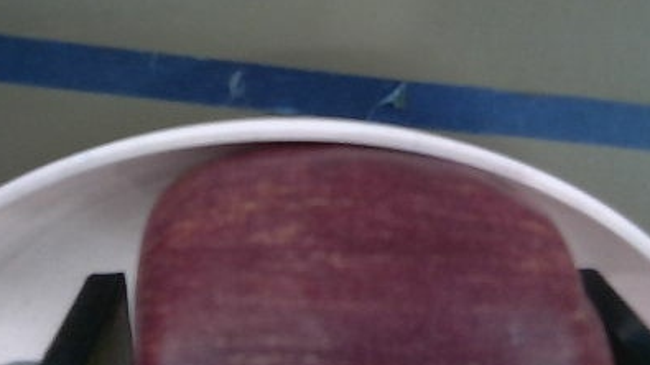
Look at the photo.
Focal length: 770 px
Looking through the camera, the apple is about 10.0cm away.
